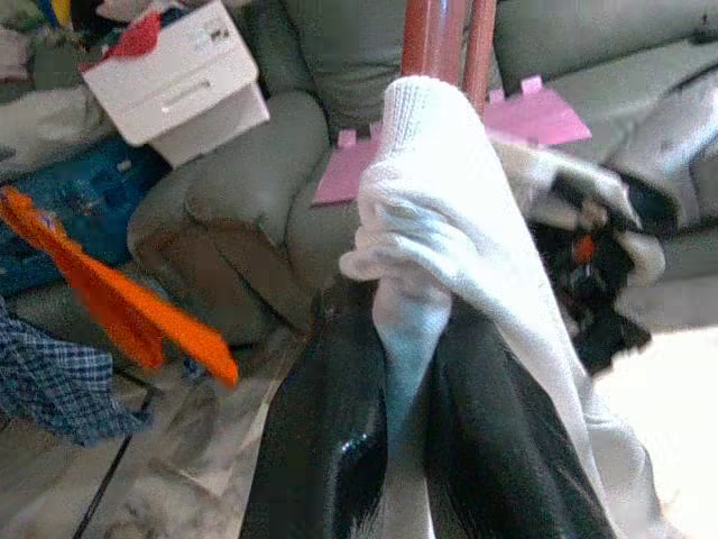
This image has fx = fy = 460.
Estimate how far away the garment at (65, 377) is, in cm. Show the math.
Physical span ≈ 16.7 cm
Opposite edges: (41, 426), (81, 346)
Apparent span = sqrt((81 - 41)^2 + (426 - 346)^2) = 89 px
Depth = focal length * physical span / apparent span = 460 * 16.7 / 89 = 86.3 cm
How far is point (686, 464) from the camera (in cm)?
81.9
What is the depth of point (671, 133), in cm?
23.3
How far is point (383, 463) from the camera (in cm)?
6.2
